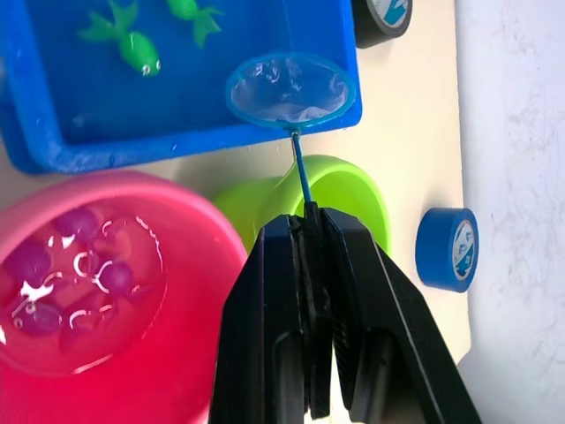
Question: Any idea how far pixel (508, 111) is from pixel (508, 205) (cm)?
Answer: 15.3 centimeters

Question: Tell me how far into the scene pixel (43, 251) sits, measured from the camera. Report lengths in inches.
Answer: 6.3 inches

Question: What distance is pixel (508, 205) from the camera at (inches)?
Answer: 22.7 inches

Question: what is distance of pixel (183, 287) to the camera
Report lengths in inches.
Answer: 7.5 inches

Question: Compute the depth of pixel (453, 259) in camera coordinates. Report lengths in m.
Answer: 0.427 meters

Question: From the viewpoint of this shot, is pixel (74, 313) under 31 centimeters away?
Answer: yes

